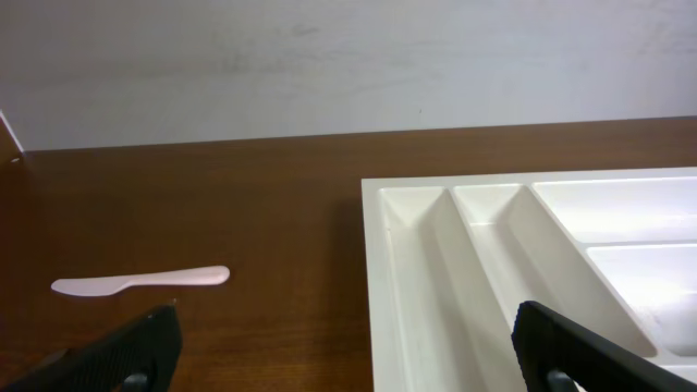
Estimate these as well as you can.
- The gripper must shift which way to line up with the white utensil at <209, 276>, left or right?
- Left
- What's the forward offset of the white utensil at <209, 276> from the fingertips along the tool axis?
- ~20.1 centimeters
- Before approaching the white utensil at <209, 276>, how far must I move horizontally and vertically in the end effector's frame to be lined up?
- 13.5 centimeters left; 14.6 centimeters down
